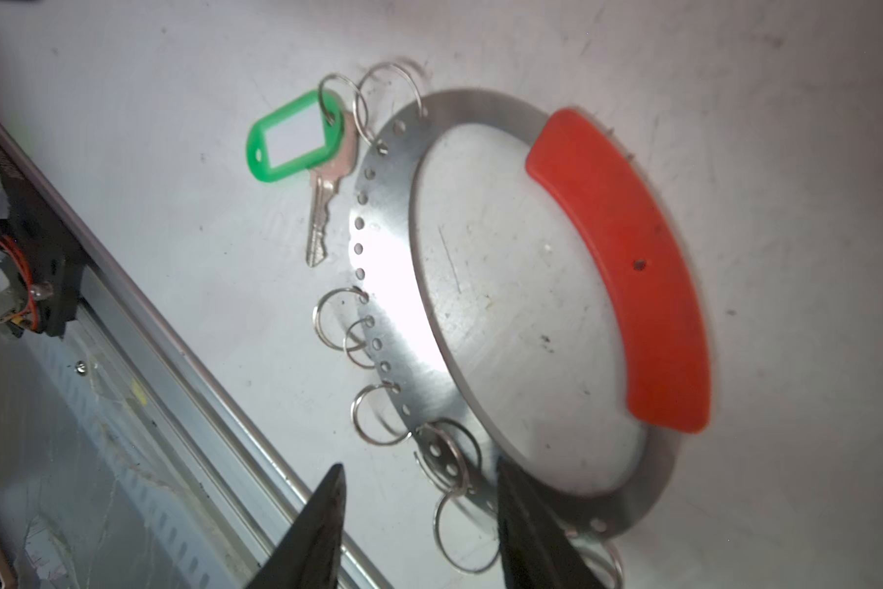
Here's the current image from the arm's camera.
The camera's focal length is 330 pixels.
If a flashlight at the red curved segment at (577, 164) were aimed straight at the green tag at (292, 140), which way across the photo would its beam point, right or left?
A. left
B. right
Answer: A
Once the image is turned upside down by a half-turn rotation, is the green tag at (292, 140) on the right or left of the red curved segment at (577, 164)?
A. right
B. left
Answer: A
